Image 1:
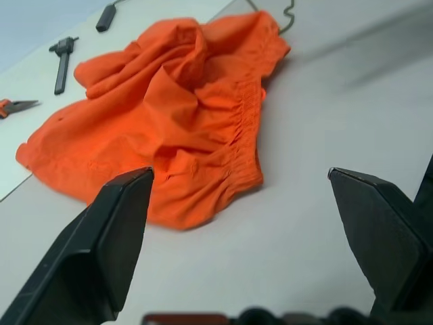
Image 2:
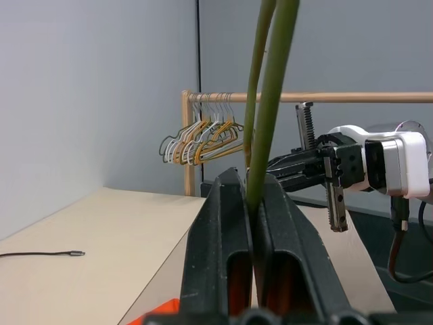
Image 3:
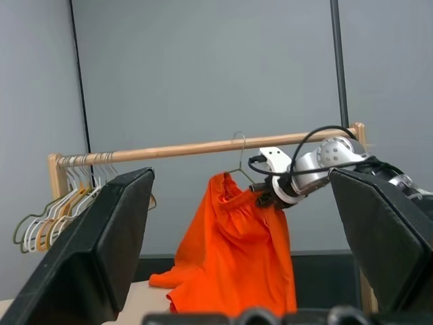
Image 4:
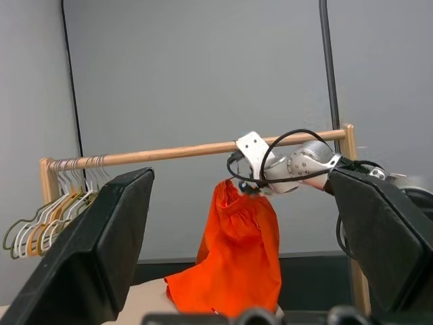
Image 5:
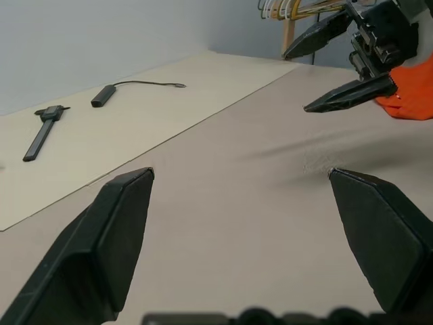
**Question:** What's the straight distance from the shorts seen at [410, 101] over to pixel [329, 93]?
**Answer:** Best guess: 0.318 m.

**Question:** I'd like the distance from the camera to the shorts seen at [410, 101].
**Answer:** Roughly 0.465 m from the viewpoint.

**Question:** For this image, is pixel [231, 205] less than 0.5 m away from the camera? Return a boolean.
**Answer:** true

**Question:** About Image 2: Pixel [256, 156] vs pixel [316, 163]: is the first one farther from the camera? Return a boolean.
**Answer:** false

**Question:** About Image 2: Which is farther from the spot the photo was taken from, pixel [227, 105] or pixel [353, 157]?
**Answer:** Farther: pixel [227, 105]

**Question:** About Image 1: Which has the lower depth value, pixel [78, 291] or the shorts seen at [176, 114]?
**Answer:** That's pixel [78, 291].

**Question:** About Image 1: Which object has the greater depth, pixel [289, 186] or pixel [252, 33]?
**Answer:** Pixel [252, 33] sits farther back.

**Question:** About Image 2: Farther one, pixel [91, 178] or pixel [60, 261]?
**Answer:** That would be pixel [91, 178].

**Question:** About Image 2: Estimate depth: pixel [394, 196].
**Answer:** The depth is 0.251 m.

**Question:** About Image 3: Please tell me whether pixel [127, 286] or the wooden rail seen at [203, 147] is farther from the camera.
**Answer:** The wooden rail seen at [203, 147] is further.

